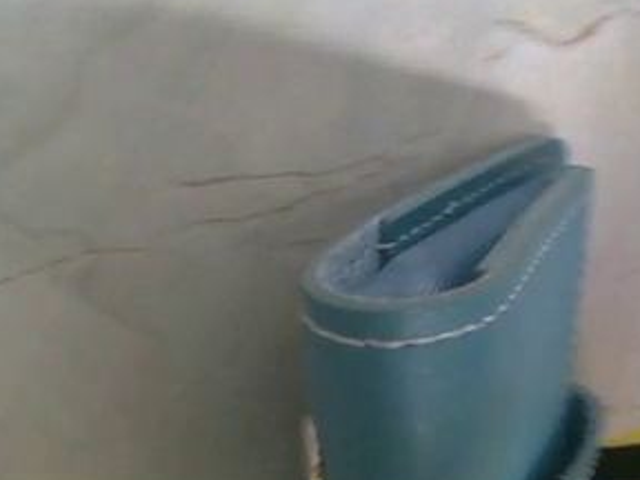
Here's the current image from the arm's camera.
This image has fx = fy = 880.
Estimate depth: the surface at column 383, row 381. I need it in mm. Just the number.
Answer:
73
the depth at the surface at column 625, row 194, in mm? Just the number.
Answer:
155
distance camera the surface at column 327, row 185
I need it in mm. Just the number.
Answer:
107
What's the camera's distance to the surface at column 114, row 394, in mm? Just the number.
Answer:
92
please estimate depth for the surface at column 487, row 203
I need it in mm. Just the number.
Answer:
113
